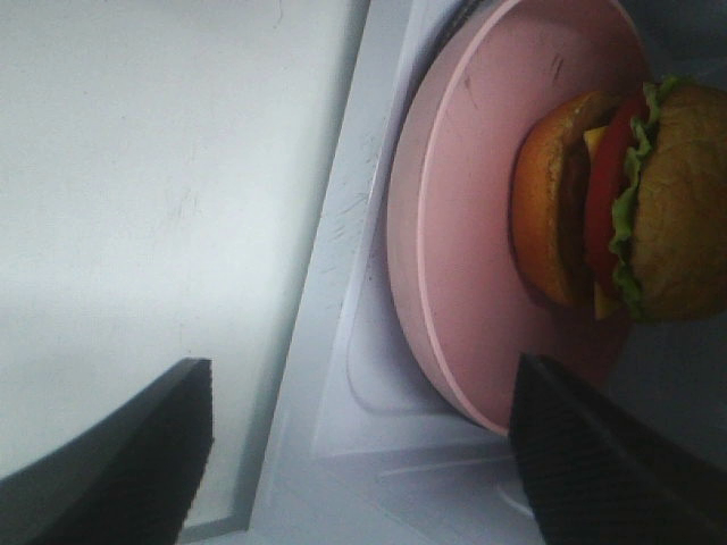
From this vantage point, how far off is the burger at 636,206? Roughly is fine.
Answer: 227 millimeters.
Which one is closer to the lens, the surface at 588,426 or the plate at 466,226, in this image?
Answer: The surface at 588,426.
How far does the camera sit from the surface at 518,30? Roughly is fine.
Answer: 260 millimeters.
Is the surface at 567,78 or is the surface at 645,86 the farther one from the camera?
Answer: The surface at 567,78.
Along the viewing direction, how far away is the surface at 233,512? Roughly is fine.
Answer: 257 millimeters.
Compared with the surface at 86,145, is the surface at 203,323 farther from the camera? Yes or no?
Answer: Yes.
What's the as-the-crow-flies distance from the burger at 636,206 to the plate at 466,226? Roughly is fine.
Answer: 70 millimeters.
